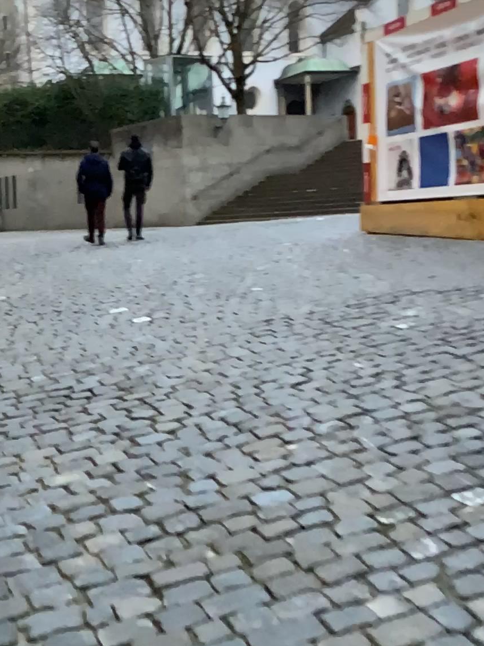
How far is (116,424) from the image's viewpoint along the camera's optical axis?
4230 mm

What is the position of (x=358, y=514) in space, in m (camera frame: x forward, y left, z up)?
(3.10, -0.39, -0.64)

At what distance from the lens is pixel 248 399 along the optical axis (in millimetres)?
4447

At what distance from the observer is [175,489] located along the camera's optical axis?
3432 mm

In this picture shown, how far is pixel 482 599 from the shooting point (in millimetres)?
2500

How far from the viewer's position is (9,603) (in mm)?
2655

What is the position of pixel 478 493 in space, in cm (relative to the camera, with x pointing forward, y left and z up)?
(319, -81, -58)

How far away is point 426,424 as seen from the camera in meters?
3.90

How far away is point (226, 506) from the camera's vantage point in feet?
10.6

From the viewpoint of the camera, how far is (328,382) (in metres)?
4.59

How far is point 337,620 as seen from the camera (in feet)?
8.03
